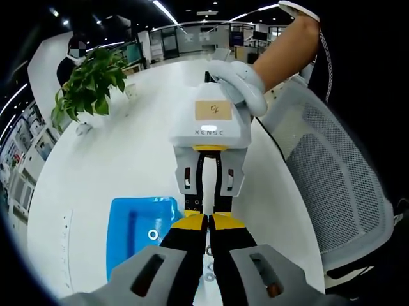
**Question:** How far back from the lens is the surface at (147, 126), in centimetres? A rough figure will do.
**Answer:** about 41 centimetres

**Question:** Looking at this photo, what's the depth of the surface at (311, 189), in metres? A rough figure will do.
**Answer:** about 0.23 metres

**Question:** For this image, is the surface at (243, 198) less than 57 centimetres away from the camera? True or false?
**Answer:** true

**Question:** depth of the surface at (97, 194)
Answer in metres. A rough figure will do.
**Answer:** about 0.24 metres

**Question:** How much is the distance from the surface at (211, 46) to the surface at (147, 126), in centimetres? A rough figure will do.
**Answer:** about 627 centimetres

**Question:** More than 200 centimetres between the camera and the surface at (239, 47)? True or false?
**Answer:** true

